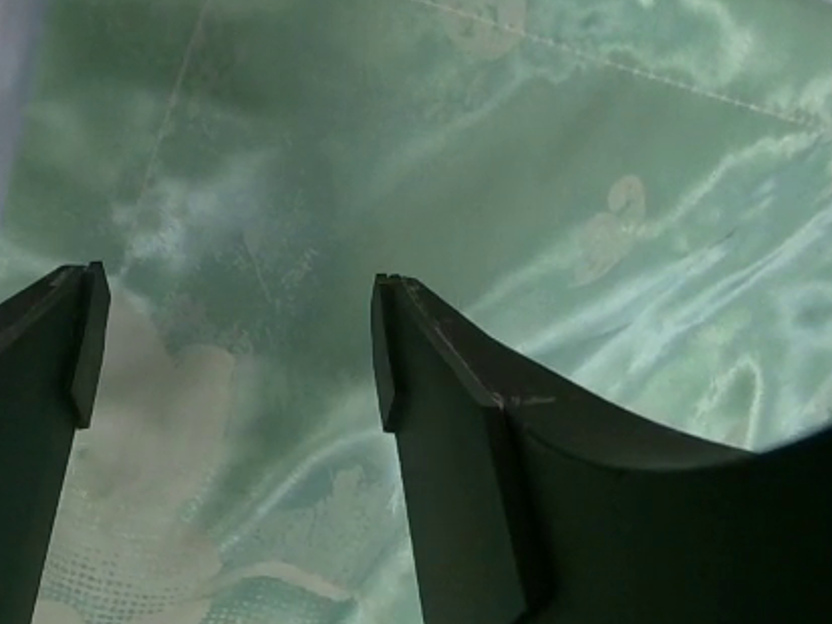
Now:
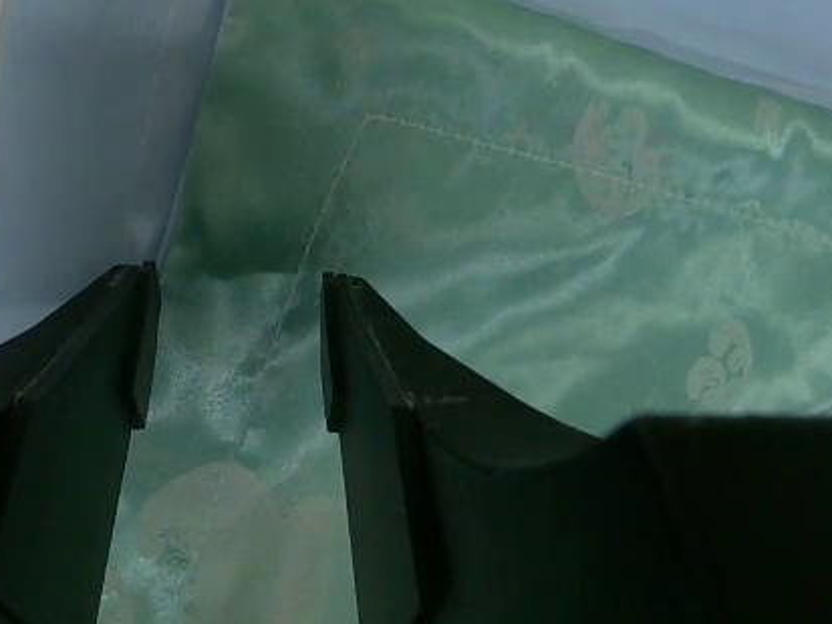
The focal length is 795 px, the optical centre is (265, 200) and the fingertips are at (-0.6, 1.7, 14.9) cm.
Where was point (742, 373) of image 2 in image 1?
[635, 228]
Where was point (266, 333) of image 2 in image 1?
[141, 161]
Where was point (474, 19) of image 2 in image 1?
out of view
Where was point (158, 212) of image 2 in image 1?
[19, 44]
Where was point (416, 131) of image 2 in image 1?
out of view
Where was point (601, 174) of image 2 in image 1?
[466, 14]
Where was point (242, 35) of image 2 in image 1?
out of view
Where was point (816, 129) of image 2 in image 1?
out of view
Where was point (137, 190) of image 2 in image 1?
out of view
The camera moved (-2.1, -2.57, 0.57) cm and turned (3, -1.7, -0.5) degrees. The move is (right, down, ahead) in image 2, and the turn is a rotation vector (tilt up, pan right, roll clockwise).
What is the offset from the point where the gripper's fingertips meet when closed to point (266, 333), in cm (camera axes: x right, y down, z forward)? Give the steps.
Same point in image 1: (141, 161)
Lens distortion: small
Corrected for the turn = (141, 161) rotated by (-3, 1.7, 0.5) degrees = (165, 202)
Parallax in y = 202 - 333 = -131 px
Pixels from centre = 202 - 200 = 2 px
Depth = (focal length * move down - pixels from centre * move ahead) / parallax = (795 * (-2.57) - 2 * 0.57) / (-131) = (-2043.15 - 1.14) / (-131) = -2044.29 / (-131) = 15.6 cm
Right of the camera = (x - centre x) * depth / focal length = (266 - 265) * 15.6 / 795 = 0.0 cm
Down from the camera = (y - centre y) * depth / focal length = (333 - 200) * 15.6 / 795 = 2.6 cm
From the fingertips = (right, down, depth) - fingertips = (0.0, 2.6, 15.6) - (-0.6, 1.7, 14.9) = (0.6, 0.9, 0.7) cm
Between the fingers? maybe
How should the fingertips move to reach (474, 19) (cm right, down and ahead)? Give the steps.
Same point in image 1: out of view, so can't triangulate
Depth ~ 15.0 cm
Right of the camera = (x - centre x) * depth / focal length = (474 - 265) * 15.0 / 795 = 3.9 cm
Down from the camera = (y - centre y) * depth / focal length = (19 - 200) * 15.0 / 795 = -3.4 cm
From the fingertips = (right, down, depth) - fingertips = (3.9, -3.4, 15.0) - (-0.6, 1.7, 14.9) = (4.5, -5.1, 0.1) cm
Between the fingers? no
